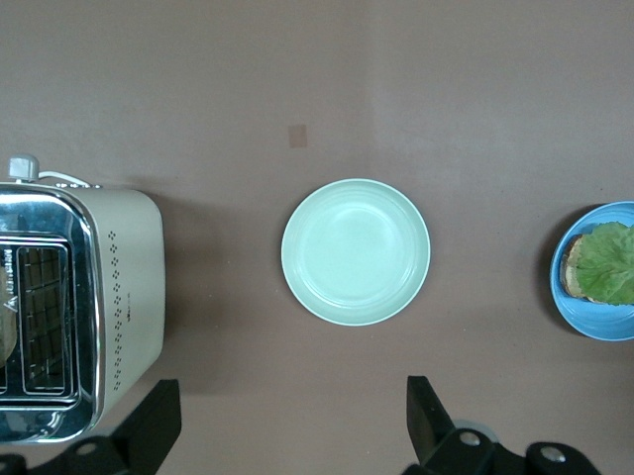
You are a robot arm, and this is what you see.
Q: Give a pixel on a blue plate, and its distance along the optical axis in centimeters. Not visible? Then just say N/A.
A: (584,317), 55 cm
Q: Is a toaster visible? Write 1 for yes and 0 for no.
A: 1
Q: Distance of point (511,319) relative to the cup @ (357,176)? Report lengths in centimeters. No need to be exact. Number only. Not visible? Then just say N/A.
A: N/A
Q: Point (412,181): less than 100 cm from camera? Write 1 for yes and 0 for no.
A: 1
